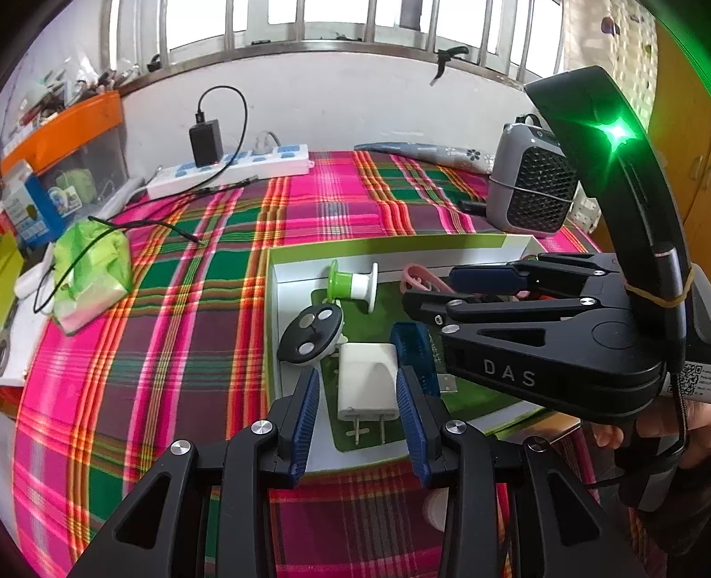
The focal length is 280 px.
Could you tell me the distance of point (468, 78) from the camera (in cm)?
46.1

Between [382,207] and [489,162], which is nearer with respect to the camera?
[382,207]

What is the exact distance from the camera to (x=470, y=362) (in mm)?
86

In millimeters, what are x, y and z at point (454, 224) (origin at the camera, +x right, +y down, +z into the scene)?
(110, -72, 286)

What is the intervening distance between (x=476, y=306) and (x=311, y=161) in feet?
1.194

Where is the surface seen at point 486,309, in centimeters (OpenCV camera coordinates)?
(5.4, 0.8, 10.5)

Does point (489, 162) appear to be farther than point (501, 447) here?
Yes

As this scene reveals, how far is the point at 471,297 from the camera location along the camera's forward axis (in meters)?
0.125

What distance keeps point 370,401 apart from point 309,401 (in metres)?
0.042

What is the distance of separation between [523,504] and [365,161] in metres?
0.448

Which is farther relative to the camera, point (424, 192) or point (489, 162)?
point (489, 162)

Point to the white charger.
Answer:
[368,380]

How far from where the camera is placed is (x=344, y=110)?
0.487 meters

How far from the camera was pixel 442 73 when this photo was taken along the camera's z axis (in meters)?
0.440

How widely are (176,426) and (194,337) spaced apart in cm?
6.6

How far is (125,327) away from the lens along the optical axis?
0.552ft

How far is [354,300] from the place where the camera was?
199mm

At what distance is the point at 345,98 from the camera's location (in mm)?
469
